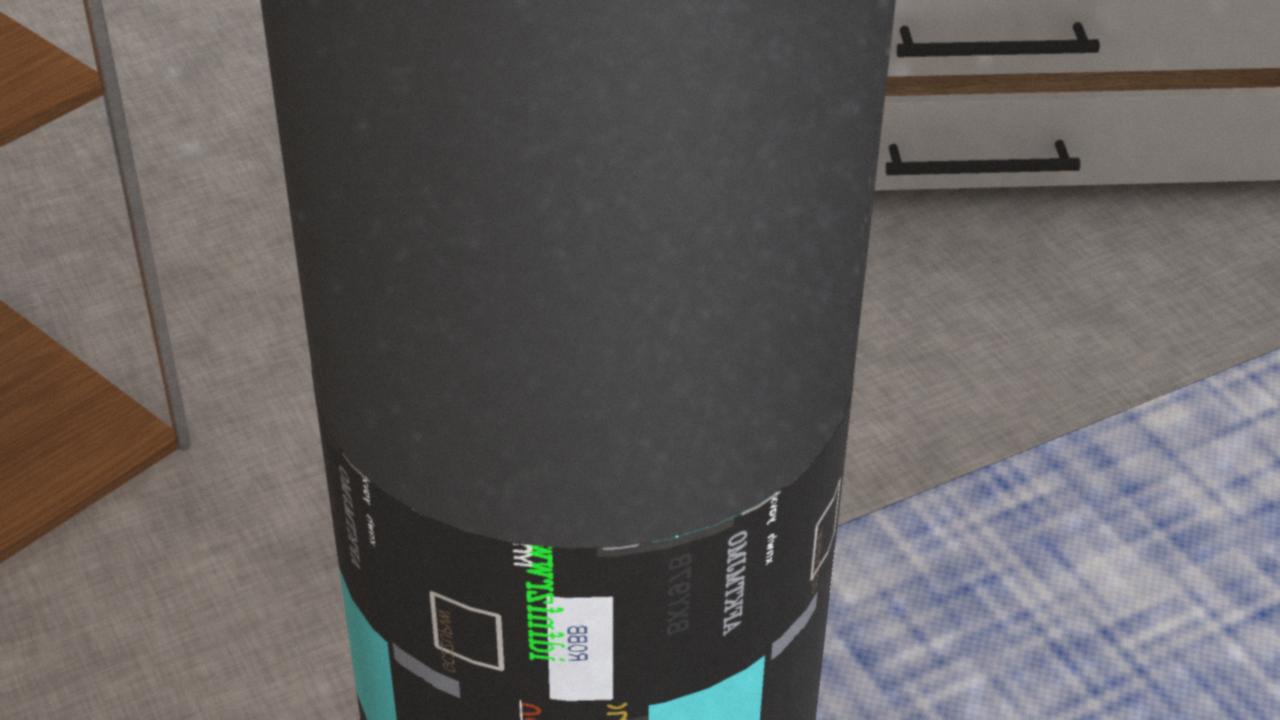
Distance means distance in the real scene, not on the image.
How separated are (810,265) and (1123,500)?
267mm

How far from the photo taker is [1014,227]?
5.419 feet

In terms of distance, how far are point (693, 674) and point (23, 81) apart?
1025mm

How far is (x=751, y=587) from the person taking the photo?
0.302 m

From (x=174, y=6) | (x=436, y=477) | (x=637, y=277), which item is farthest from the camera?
(x=174, y=6)

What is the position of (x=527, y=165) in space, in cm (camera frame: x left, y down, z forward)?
(1.4, -2.4, 23.8)

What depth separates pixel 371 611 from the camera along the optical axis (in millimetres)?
318

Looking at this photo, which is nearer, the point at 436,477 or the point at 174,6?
the point at 436,477

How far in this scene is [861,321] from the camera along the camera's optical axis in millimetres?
1558

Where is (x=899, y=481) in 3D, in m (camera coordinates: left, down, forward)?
(-0.191, 0.089, 1.424)

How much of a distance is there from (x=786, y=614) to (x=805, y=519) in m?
0.020

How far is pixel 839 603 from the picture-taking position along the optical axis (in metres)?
0.480

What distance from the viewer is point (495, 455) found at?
0.273 m

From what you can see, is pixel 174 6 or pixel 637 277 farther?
pixel 174 6

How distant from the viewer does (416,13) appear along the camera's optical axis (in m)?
0.233

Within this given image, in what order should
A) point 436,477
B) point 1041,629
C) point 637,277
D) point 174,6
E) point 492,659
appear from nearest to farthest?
1. point 637,277
2. point 436,477
3. point 492,659
4. point 1041,629
5. point 174,6

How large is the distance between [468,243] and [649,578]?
67mm

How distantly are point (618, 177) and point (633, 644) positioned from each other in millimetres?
90

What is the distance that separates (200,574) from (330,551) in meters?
0.091

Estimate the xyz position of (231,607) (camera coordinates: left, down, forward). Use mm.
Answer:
(280, 170, 1328)

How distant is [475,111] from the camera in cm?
23.4

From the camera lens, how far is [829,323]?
28.0cm

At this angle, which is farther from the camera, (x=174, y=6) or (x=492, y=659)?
(x=174, y=6)
